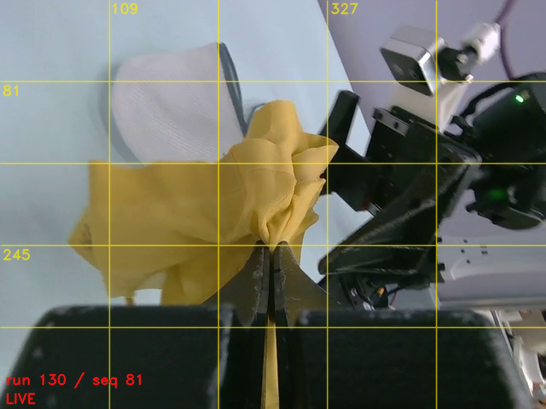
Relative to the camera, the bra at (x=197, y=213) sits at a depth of 157 millimetres.
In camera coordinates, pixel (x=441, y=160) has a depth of 220 millimetres.
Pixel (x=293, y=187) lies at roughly 146 millimetres from the camera.
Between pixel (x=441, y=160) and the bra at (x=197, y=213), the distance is 165 millimetres.
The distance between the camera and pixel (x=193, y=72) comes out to 365 millimetres.
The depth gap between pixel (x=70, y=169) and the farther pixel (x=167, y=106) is 57 millimetres.
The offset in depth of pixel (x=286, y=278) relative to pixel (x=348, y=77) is -758 millimetres.
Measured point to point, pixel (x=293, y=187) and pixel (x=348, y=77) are 801 millimetres apart.
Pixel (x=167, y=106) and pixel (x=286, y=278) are 325 millimetres apart.
